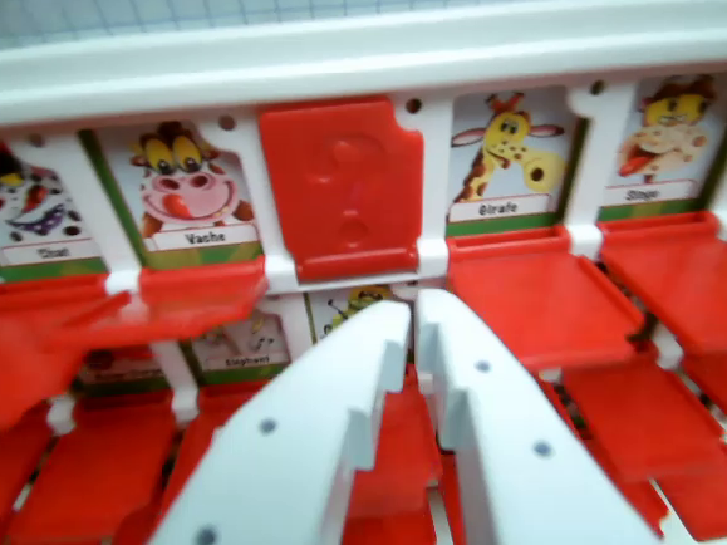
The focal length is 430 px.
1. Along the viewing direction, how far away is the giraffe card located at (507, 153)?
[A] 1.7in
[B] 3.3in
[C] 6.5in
[B]
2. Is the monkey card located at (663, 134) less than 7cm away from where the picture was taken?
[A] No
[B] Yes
[A]
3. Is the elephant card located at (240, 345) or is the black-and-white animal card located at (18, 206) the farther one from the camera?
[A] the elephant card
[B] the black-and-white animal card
[A]
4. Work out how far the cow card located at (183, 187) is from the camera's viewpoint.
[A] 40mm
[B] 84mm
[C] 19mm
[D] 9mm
[B]
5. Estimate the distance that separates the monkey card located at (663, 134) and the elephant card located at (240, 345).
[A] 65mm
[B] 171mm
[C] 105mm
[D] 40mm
[C]
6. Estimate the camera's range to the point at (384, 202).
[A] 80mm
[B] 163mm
[A]
